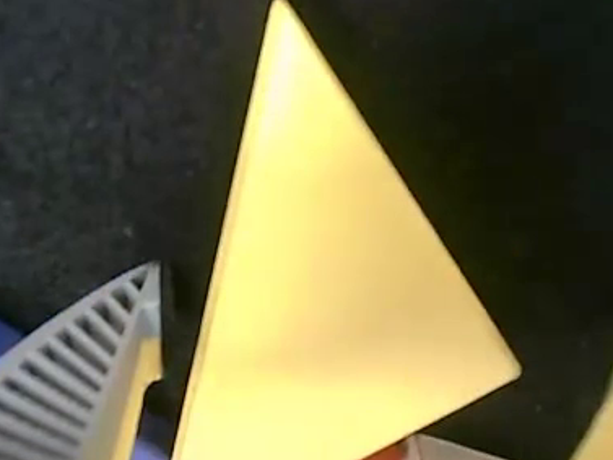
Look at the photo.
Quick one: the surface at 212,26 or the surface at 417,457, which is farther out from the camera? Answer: the surface at 417,457
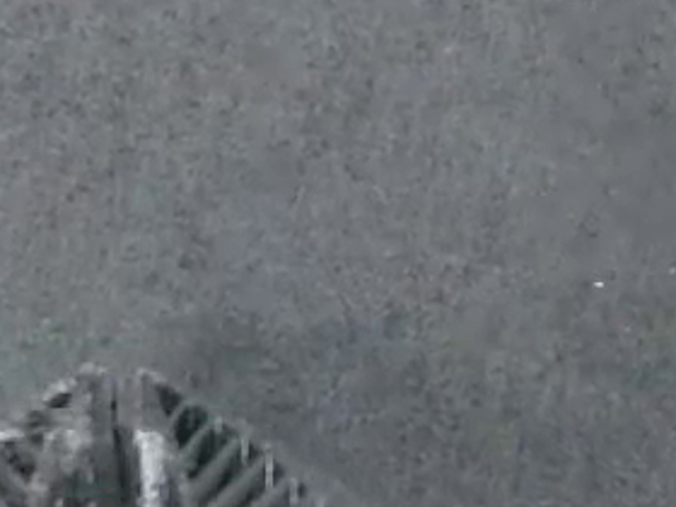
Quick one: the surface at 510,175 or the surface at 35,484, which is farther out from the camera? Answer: the surface at 510,175
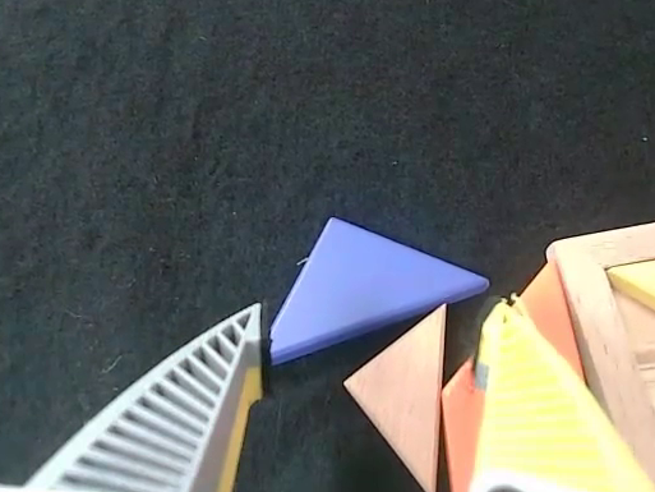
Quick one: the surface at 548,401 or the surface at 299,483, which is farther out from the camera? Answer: the surface at 299,483
